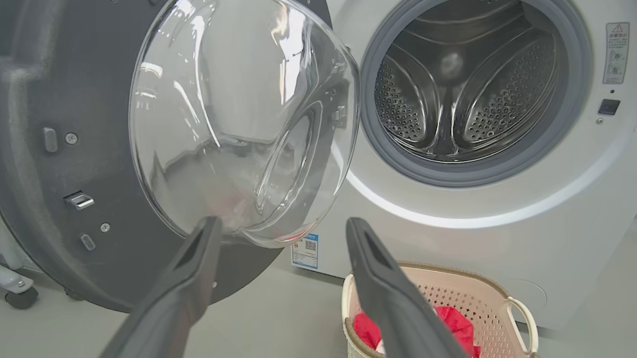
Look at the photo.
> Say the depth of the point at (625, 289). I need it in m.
Depth: 0.780 m.
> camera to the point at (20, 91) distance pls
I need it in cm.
16.3 cm.
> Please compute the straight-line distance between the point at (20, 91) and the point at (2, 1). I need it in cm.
They're about 5.2 cm apart.
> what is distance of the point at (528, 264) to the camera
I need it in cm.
Looks like 58.2 cm.
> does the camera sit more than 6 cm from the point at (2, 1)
yes
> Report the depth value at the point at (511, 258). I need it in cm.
Roughly 58.7 cm.
